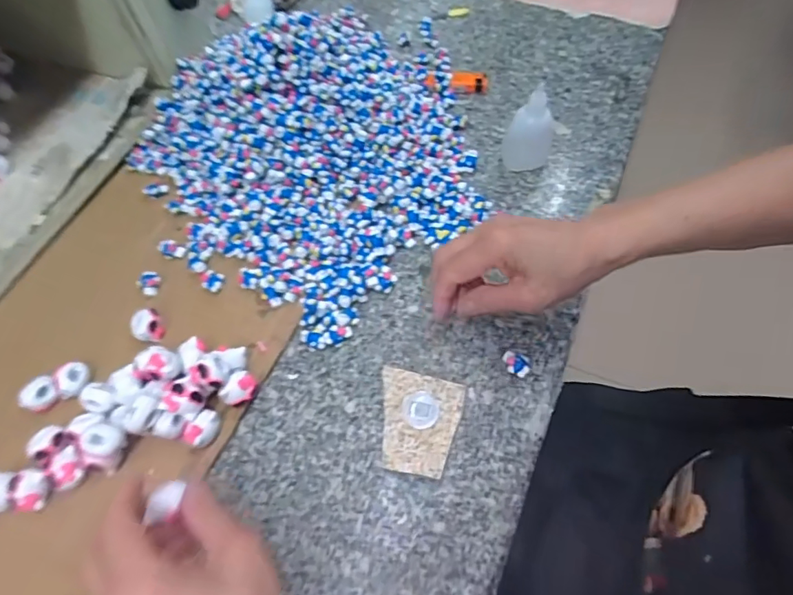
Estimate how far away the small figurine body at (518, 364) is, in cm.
37.7
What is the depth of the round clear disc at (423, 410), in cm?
35.9
